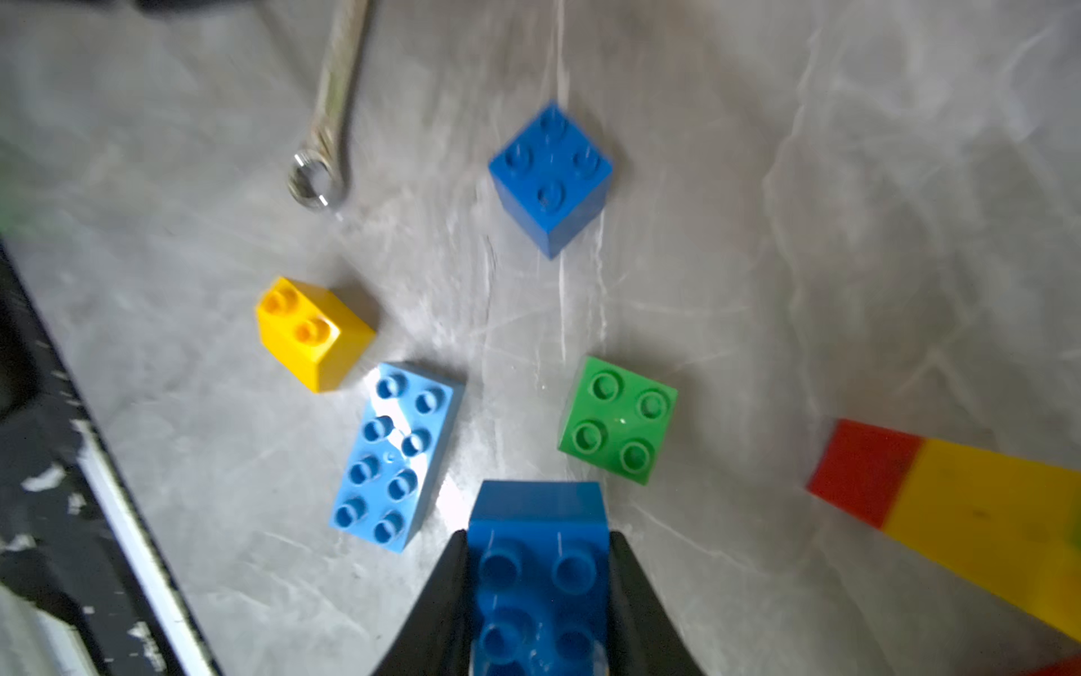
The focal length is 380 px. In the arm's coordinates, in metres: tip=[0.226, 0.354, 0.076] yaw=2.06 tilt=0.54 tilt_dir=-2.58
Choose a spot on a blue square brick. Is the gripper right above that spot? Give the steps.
Blue square brick: pixel (538, 526)
Spot straight below the gripper: (540, 553)
Gap right in the image ≈ 0.000 m
Gap up in the image ≈ 0.011 m
Image right, in the arm's axes = (cos(yaw), sin(yaw)) = (cos(2.06), sin(2.06)) = (-0.470, 0.883)
Image up, in the arm's axes = (-sin(yaw), cos(yaw)) = (-0.883, -0.470)
Move = gap right * image right + gap up * image up = 0.000 * (-0.470, 0.883) + 0.011 * (-0.883, -0.470) = (-0.010, -0.005) m
New position = tip + move = (0.226, 0.354) + (-0.010, -0.005) = (0.216, 0.349) m
Distance to move = sqrt((-0.010)^2 + (-0.005)^2) = 0.011 m
Lined up (within 0.02 m)? 0.011 < 0.02, so yes
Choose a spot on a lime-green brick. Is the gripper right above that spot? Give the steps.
Lime-green brick: pixel (621, 407)
Spot straight below the gripper: (540, 553)
Gap right in the image ≈ 0.025 m
Gap up in the image ≈ 0.032 m
Image right, in the arm's axes = (cos(yaw), sin(yaw)) = (cos(2.06), sin(2.06)) = (-0.470, 0.883)
Image up, in the arm's axes = (-sin(yaw), cos(yaw)) = (-0.883, -0.470)
Move = gap right * image right + gap up * image up = 0.025 * (-0.470, 0.883) + 0.032 * (-0.883, -0.470) = (-0.040, 0.007) m
New position = tip + move = (0.226, 0.354) + (-0.040, 0.007) = (0.186, 0.361) m
Distance to move = sqrt((-0.040)^2 + 0.007^2) = 0.041 m
Lined up (within 0.02 m)? 0.041 >= 0.02, so no
